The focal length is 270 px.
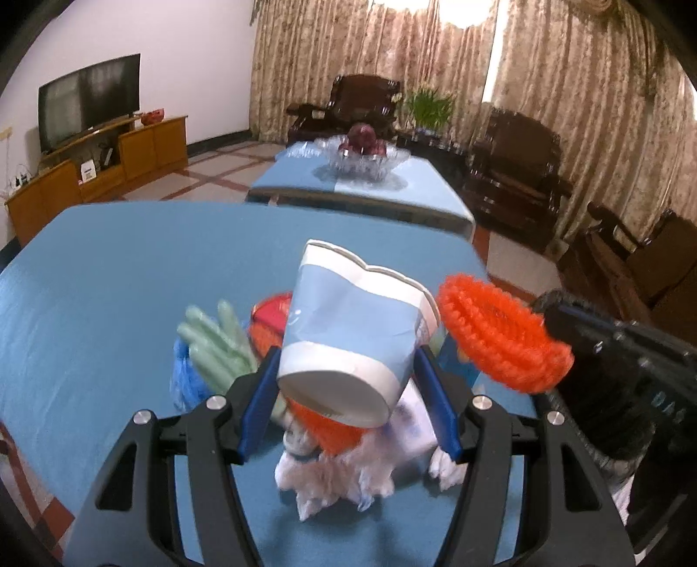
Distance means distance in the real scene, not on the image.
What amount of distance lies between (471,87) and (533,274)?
187.0cm

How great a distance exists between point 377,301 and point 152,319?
0.299 m

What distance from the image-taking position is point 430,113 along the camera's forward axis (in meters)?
1.745

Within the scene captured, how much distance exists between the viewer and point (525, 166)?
183.5cm

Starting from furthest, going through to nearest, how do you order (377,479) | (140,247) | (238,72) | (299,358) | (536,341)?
(238,72), (140,247), (377,479), (536,341), (299,358)

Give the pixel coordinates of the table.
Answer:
(109, 284)

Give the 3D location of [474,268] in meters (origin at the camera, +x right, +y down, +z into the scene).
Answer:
(0.218, -0.031, 0.436)

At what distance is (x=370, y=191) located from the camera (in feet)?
2.098

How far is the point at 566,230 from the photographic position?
2.057 m

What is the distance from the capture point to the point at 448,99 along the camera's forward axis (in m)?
1.661

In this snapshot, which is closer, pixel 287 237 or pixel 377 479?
pixel 377 479

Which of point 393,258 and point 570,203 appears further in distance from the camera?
point 570,203

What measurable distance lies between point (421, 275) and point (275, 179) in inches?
18.43

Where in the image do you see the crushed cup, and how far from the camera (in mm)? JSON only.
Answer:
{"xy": [348, 340], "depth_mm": 104}

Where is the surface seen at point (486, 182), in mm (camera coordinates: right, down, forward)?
(995, -757, 1664)

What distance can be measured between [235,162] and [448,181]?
2.094 metres

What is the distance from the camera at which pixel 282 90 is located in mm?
2754

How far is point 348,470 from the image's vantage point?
15.7 centimetres

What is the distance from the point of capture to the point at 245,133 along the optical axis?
3.255 meters
